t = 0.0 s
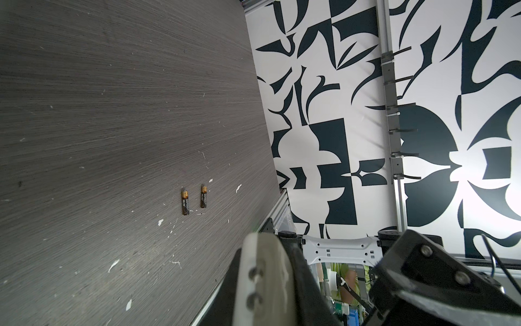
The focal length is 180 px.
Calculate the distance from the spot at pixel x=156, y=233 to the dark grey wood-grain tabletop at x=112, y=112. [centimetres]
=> about 18.6 cm
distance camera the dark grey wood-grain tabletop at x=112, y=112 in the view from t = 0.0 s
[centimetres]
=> about 26.3 cm
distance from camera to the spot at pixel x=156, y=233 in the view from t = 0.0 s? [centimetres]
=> about 30.0 cm
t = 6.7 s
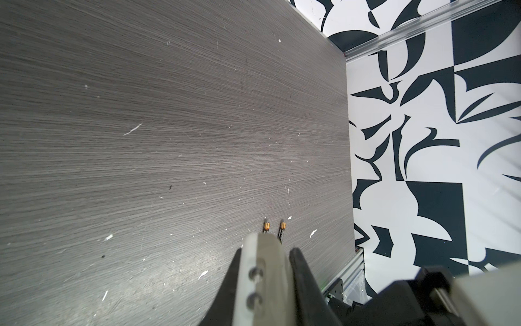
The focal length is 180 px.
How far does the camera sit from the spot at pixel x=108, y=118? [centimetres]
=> about 20.6 cm
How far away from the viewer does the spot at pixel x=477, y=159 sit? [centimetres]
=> about 51.1 cm
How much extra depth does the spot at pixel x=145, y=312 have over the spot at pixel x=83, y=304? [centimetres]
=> about 3.6 cm
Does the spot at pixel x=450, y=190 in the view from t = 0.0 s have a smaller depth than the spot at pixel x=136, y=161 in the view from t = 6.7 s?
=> no
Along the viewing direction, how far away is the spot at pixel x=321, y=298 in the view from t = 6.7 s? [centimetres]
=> about 6.6 cm
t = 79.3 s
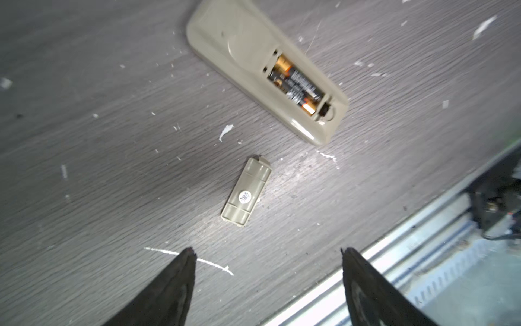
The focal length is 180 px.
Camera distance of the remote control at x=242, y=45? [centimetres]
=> about 12.4 cm
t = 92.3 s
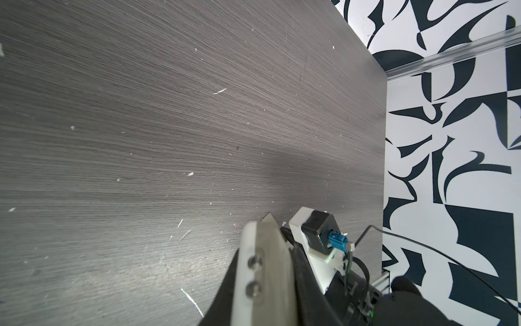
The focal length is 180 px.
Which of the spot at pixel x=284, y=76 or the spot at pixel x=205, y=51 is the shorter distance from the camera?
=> the spot at pixel x=205, y=51
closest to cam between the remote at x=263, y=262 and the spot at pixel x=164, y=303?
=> the remote at x=263, y=262
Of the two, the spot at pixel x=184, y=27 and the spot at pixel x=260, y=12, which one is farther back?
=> the spot at pixel x=260, y=12
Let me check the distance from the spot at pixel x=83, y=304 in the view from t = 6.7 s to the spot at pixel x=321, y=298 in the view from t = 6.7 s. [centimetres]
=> about 25.7 cm
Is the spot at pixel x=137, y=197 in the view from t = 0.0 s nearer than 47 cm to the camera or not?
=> yes
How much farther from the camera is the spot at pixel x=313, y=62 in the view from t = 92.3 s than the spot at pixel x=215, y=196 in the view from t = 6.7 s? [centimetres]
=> 11.8 cm
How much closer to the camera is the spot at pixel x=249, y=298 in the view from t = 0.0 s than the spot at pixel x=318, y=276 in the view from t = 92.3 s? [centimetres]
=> 16.0 cm
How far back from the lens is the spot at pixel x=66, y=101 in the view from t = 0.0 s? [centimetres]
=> about 22.0 cm
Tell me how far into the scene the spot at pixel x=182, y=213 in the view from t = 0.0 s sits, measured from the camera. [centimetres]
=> about 34.8 cm
